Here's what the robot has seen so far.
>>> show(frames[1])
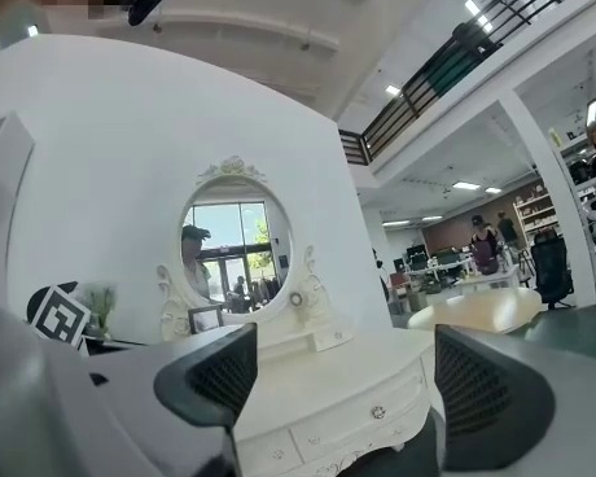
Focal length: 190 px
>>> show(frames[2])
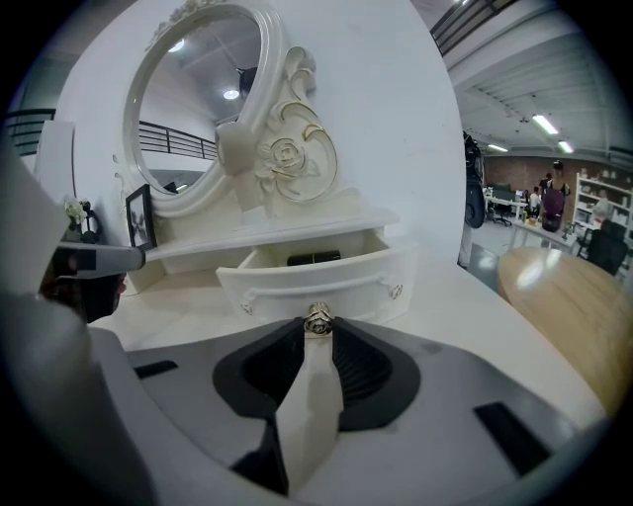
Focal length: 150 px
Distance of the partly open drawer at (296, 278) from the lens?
113 millimetres
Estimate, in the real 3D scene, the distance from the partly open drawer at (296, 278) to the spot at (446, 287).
202 millimetres
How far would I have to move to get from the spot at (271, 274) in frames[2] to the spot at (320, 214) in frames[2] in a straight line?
177 millimetres
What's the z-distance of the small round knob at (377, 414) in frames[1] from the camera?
340 millimetres
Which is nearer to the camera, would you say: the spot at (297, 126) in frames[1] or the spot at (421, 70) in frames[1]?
the spot at (297, 126) in frames[1]
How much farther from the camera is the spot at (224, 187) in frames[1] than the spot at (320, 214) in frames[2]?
617 millimetres
